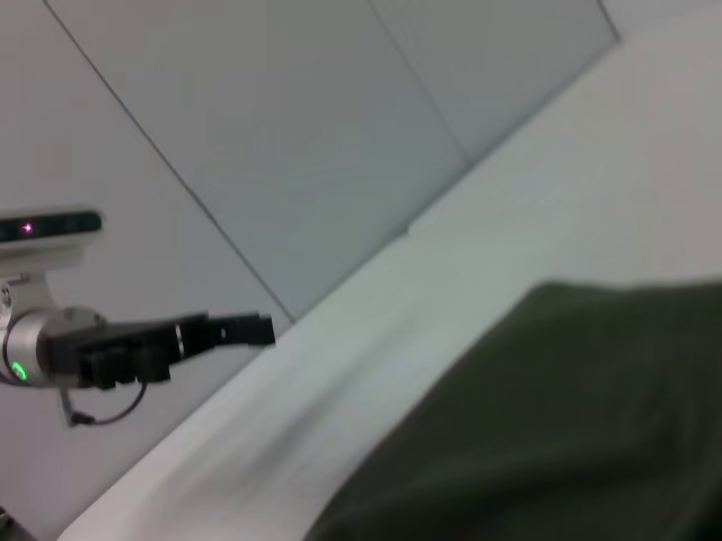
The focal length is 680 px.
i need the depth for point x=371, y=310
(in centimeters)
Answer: about 79.0 cm
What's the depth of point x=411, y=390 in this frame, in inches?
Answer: about 22.0 in
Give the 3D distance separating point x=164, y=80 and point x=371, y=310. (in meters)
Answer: about 0.399 m
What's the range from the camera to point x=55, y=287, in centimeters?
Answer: about 81.5 cm
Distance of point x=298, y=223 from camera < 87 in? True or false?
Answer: true
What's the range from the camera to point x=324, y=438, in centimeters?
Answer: about 58.5 cm
